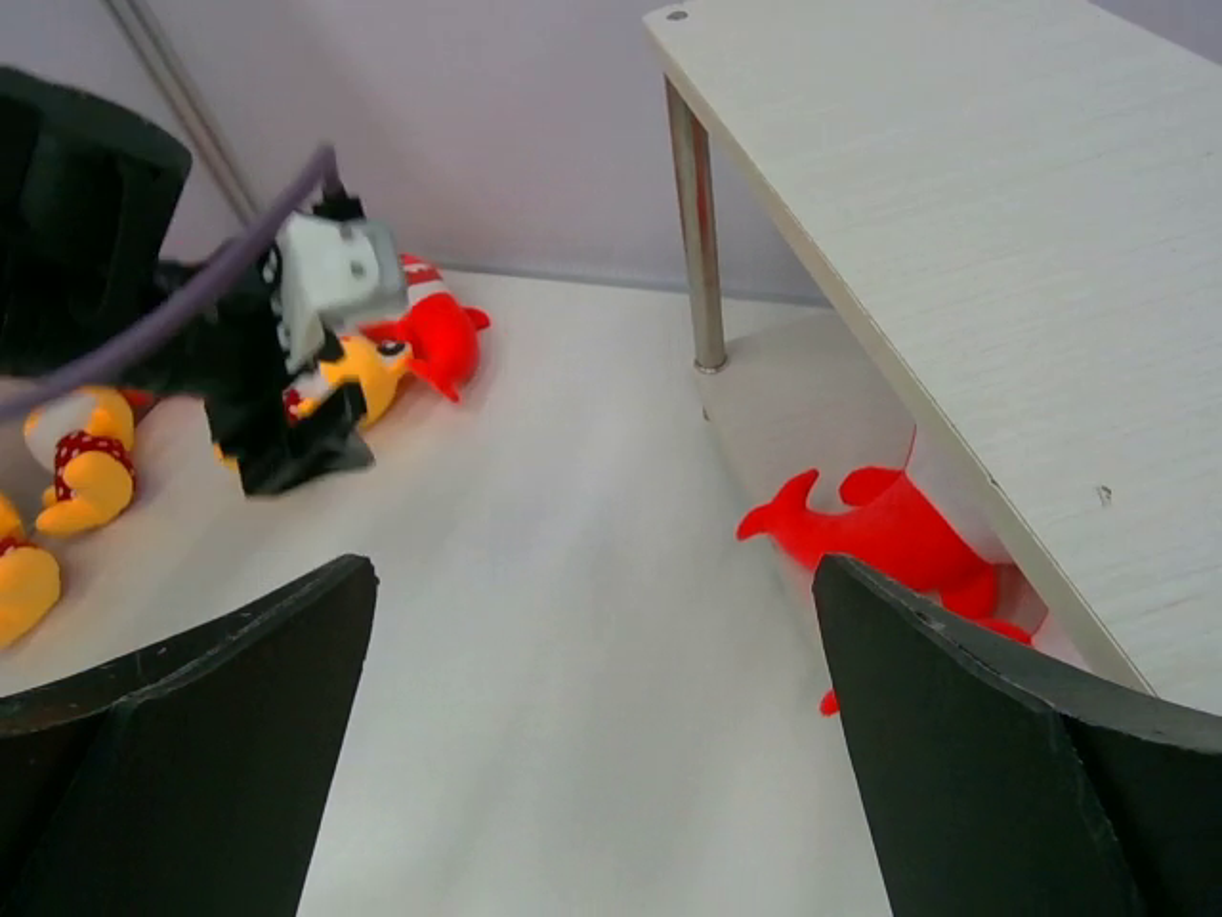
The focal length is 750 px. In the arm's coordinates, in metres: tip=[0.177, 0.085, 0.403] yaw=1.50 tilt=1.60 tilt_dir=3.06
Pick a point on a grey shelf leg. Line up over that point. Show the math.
Grey shelf leg: at (697, 220)
Where the gripper would land: below the image
Offset right in the image ≈ 0.042 m
Offset up in the image ≈ 0.408 m
Image right, in the arm's axes = (cos(yaw), sin(yaw)) = (cos(1.50), sin(1.50)) = (0.071, 0.997)
Image up, in the arm's axes = (-sin(yaw), cos(yaw)) = (-0.997, 0.071)
Move = offset right * image right + offset up * image up = 0.042 * (0.071, 0.997) + 0.408 * (-0.997, 0.071) = (-0.404, 0.071) m
New position = tip + move = (0.177, 0.085) + (-0.404, 0.071) = (-0.227, 0.156) m
Distance to move = sqrt((-0.404)^2 + 0.071^2) = 0.410 m
Lined up already (within 0.02 m)? 0.410 >= 0.02, so no
